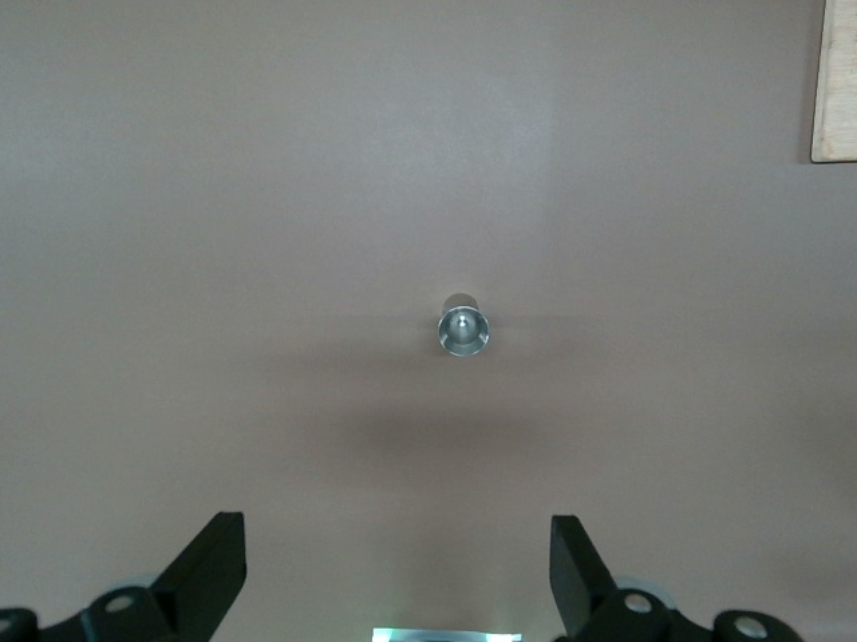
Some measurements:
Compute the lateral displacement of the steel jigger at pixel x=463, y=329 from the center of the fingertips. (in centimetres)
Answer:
right: 4.2
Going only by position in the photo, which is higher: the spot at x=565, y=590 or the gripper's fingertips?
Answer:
the gripper's fingertips
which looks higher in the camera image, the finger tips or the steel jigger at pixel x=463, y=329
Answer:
the steel jigger at pixel x=463, y=329
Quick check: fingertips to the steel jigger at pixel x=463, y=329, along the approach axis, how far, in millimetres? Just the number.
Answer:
382
